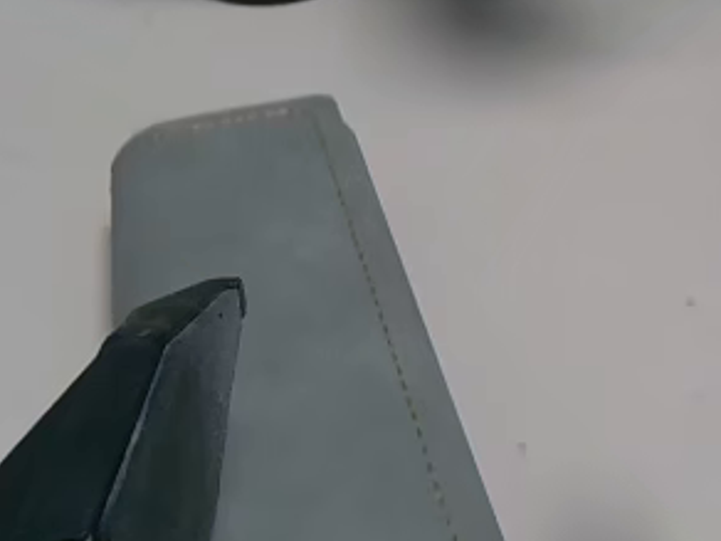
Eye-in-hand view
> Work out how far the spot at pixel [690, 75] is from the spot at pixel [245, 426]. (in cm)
19.8
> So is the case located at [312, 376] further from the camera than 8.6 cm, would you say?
Yes
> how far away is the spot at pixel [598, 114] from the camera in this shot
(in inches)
10.9
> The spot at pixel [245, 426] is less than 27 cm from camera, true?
Yes
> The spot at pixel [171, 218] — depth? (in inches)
8.0
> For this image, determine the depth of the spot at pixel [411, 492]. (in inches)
5.9
